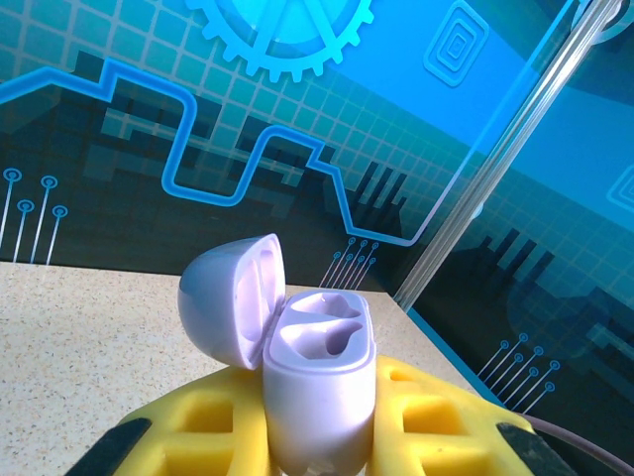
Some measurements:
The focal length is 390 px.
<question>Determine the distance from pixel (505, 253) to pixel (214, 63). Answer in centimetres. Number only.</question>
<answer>69.7</answer>
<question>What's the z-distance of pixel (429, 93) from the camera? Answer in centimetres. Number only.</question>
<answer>69.8</answer>
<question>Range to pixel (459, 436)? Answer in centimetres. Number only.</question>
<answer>5.8</answer>
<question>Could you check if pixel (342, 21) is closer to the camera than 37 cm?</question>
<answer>no</answer>
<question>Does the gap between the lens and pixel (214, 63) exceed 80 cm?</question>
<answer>no</answer>
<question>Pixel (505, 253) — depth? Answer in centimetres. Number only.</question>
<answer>84.2</answer>
